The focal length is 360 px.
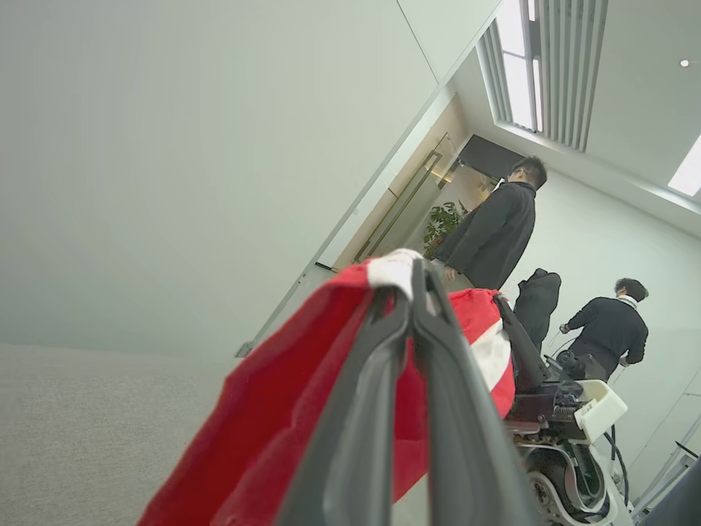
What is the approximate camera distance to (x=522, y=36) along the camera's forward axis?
286.9 centimetres

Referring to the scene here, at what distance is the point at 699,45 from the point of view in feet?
6.43

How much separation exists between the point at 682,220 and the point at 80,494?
15.399ft

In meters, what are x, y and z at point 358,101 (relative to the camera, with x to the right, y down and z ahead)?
(0.018, -0.399, 0.871)

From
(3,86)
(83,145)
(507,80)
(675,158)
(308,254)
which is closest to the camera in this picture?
(3,86)

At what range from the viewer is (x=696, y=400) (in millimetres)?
2678

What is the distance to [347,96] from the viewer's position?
84.7 centimetres

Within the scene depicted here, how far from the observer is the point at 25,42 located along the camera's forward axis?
49.7cm

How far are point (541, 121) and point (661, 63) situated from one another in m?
1.37

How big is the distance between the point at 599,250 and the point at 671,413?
5.204 feet

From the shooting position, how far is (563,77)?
2.94 m

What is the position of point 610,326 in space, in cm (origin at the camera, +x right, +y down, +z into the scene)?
(197.7, 49.0, 250.3)

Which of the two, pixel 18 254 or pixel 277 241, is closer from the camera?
pixel 18 254

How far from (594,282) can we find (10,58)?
4.02 meters

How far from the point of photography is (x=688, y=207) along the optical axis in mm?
3080

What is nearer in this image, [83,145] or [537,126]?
[83,145]

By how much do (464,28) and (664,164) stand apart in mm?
3317

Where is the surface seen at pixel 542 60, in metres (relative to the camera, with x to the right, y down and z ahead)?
(1.714, -1.832, 2.946)

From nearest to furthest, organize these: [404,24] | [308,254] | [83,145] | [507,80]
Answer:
[83,145]
[404,24]
[308,254]
[507,80]

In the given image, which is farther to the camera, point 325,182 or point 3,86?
point 325,182

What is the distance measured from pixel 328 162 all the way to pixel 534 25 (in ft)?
9.68

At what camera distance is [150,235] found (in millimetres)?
752

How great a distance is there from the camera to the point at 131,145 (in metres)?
0.65
